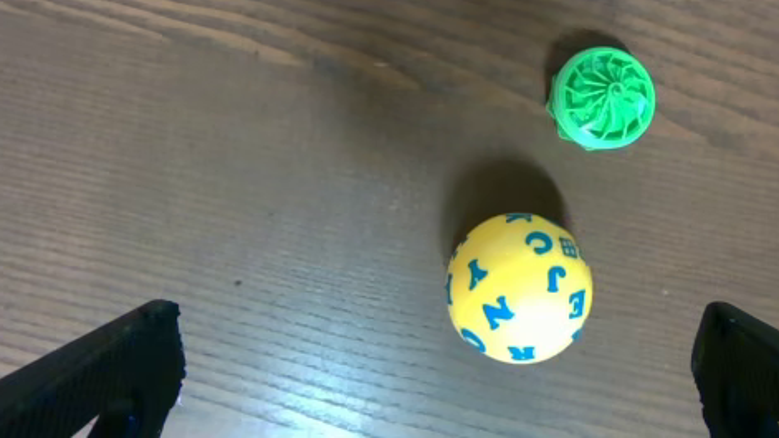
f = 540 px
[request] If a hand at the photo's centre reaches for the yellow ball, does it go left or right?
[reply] Right
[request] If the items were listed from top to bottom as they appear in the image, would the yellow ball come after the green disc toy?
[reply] Yes
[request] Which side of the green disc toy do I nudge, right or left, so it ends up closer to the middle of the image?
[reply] Right
